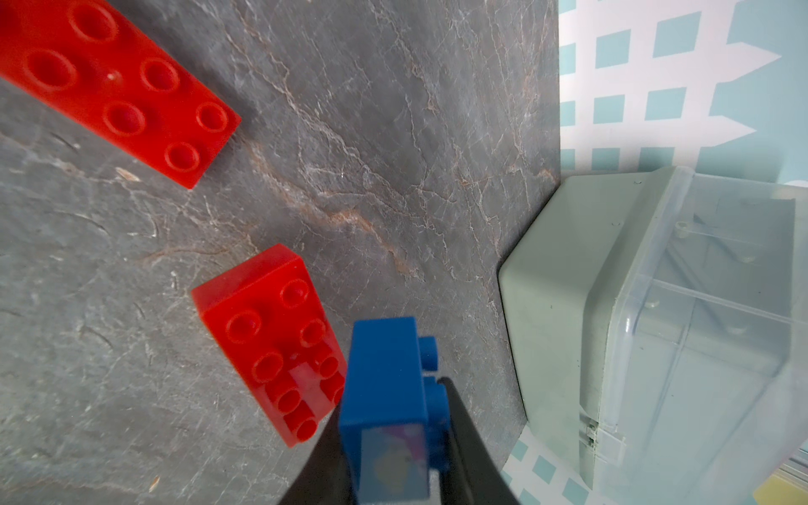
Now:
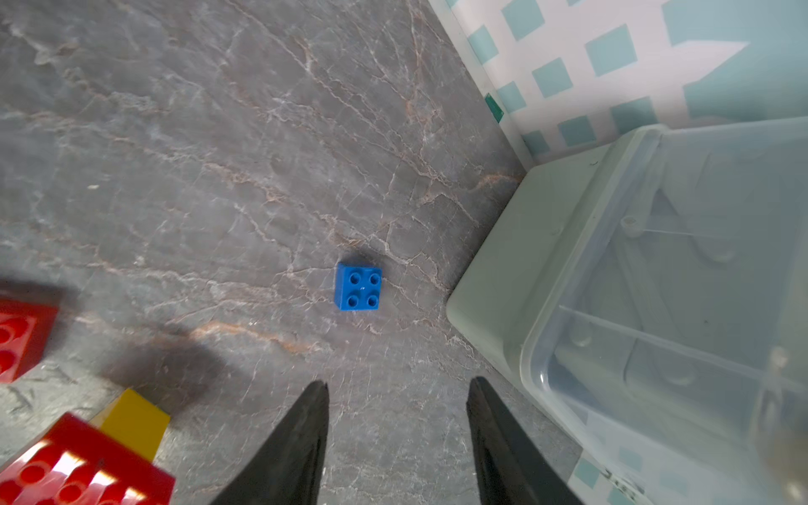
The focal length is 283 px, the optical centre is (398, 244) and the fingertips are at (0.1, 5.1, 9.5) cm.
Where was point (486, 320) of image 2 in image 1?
[554, 282]
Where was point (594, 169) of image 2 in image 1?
[640, 186]
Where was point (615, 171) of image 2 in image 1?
[666, 189]
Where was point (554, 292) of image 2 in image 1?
[636, 262]
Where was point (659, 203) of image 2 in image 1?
[701, 218]
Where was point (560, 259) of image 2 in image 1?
[634, 241]
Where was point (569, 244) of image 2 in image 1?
[640, 232]
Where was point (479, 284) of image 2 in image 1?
[537, 256]
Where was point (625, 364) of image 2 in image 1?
[689, 320]
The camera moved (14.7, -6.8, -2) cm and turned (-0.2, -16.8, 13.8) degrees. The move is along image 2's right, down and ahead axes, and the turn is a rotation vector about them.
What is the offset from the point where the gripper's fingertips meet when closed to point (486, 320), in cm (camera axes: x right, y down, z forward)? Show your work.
Same point in image 1: (554, 282)
Lens distortion: small
With the camera's turn undone = (554, 282) rotated by (0.2, 16.8, -13.8) degrees = (693, 231)
Shift in x = 693 - 486 = 207 px
Pixels from centre = 693 - 398 = 295 px
Depth = (focal length · move right - pixels from centre · move ahead) / shift = (283 · 14.7 - 295 · (-2)) / 207 = (4160.1 - (-590)) / 207 = 4750.1 / 207 = 22.9 cm
Right of the camera ≈ 7.1 cm
Down from the camera ≈ 5.7 cm
From the fingertips = (right, down, depth) - fingertips = (7.1, 5.7, 22.9) - (0.1, 5.1, 9.5) = (7.0, 0.6, 13.4) cm
Between the fingers? no
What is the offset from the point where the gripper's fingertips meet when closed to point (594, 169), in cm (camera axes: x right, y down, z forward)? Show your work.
Same point in image 1: (640, 186)
Lens distortion: small
With the camera's turn undone = (640, 186) rotated by (0.2, 16.8, -13.8) degrees = (804, 72)
Shift in x = 804 - 594 = 210 px
Pixels from centre = 804 - 398 = 406 px
Depth = (focal length · move right - pixels from centre · move ahead) / shift = (283 · 14.7 - 406 · (-2)) / 210 = (4160.1 - (-812)) / 210 = 4972.1 / 210 = 23.7 cm
Right of the camera ≈ 16.5 cm
Down from the camera ≈ -5.8 cm
From the fingertips = (right, down, depth) - fingertips = (16.5, -5.8, 23.7) - (0.1, 5.1, 9.5) = (16.4, -10.9, 14.2) cm
Between the fingers? no
